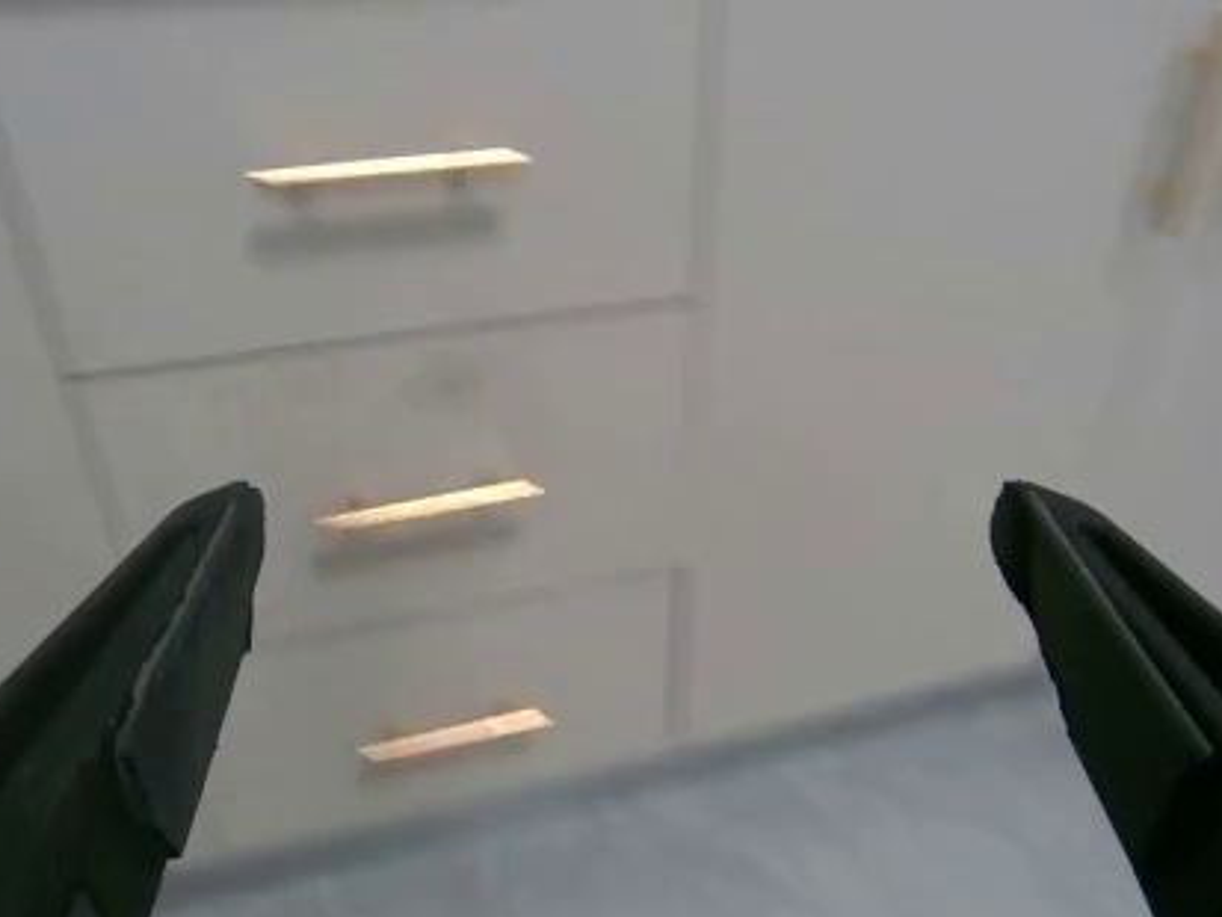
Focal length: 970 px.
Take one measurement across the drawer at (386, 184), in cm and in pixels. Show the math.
Actual size ≈ 39.9 cm
Edges: (22, 184), (687, 184)
Size in pixels = 687 − 22 = 665 px
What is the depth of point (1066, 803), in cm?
89.9
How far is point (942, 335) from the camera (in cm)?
78.2
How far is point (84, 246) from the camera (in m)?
0.547
